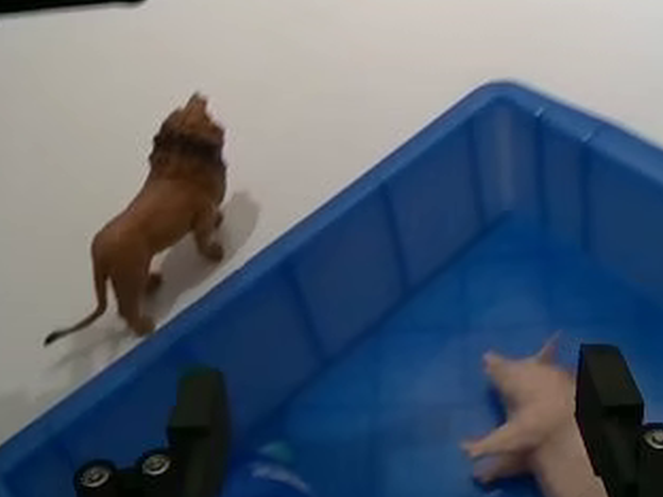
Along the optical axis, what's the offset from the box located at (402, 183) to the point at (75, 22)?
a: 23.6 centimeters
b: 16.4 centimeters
a
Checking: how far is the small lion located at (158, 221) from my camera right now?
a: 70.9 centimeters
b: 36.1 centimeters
b
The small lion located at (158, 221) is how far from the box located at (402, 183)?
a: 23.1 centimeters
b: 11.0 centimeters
b
